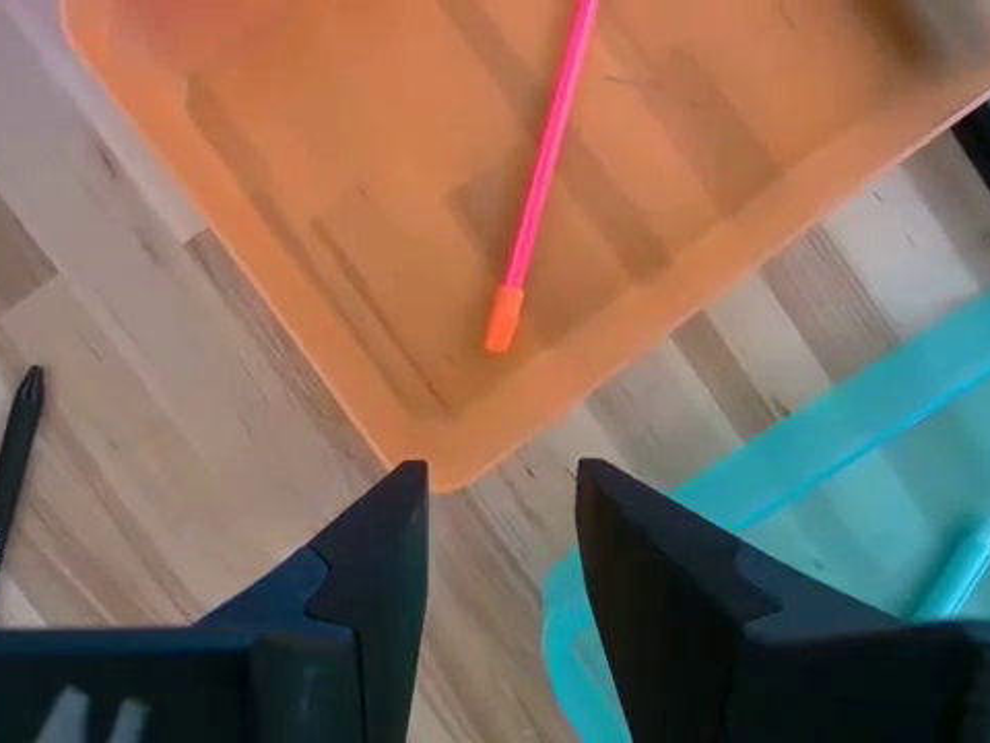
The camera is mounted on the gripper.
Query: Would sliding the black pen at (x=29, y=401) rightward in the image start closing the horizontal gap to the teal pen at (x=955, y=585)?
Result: yes
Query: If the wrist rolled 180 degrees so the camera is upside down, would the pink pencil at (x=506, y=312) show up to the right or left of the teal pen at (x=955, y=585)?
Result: right
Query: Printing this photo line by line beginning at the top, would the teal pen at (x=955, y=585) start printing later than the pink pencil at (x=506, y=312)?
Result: yes
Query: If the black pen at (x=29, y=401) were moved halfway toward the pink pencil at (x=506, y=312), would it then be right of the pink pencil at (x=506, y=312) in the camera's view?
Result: no
